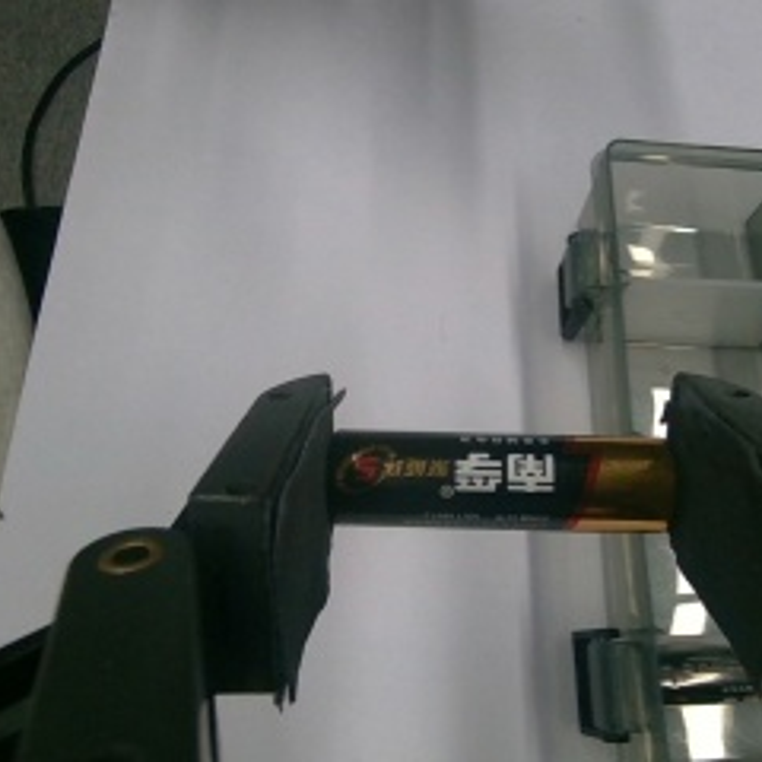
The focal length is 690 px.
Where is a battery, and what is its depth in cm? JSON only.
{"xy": [411, 481], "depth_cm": 8.8}
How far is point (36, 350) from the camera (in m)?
0.220
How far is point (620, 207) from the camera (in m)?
0.241
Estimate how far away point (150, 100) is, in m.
0.260
